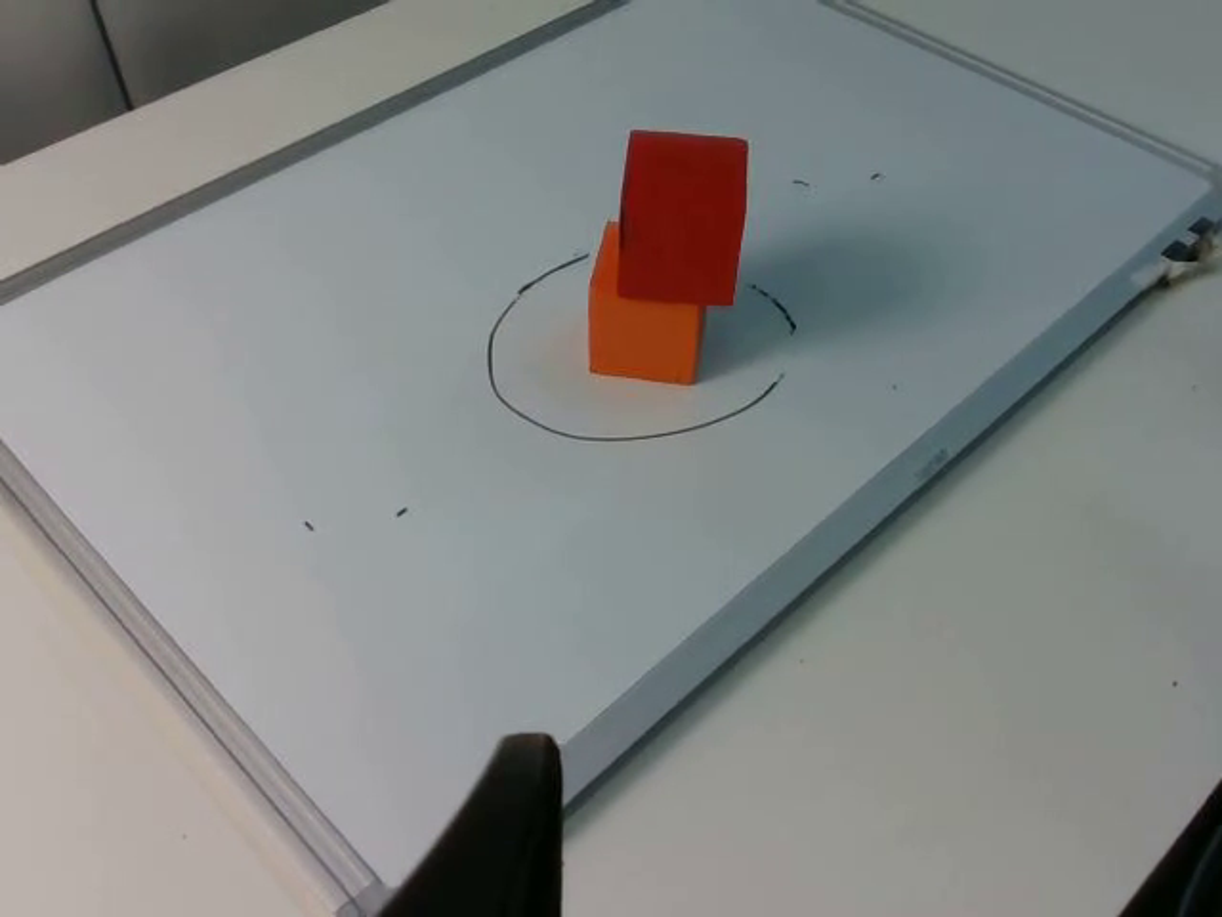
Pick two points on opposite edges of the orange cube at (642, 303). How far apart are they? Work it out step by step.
True size ~ 4.9 cm
Opposite edges: (589, 298), (703, 309)
Apparent size = sqrt((703 - 589)**2 + (309 - 298)**2) = 115 px
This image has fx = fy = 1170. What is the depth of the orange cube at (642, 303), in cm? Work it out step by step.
Depth = focal length * true size / apparent size = 1170 * 4.9 / 115 = 49.9 cm
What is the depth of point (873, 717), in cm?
43.2
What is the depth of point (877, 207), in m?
0.624
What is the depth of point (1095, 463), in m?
0.513
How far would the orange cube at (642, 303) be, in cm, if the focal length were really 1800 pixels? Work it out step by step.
Depth = focal length * true size / apparent size = 1800 * 4.9 / 115 = 76.7 cm
